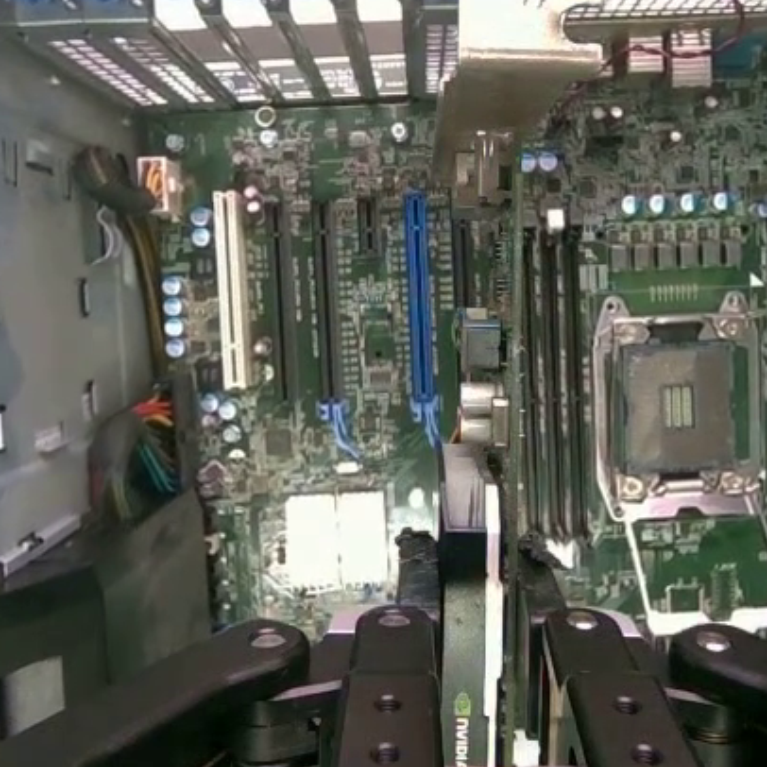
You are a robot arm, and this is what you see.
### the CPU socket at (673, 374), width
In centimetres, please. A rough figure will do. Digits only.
8

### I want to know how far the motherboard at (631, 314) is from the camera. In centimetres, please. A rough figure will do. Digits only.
34

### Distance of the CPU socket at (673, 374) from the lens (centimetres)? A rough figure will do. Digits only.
34

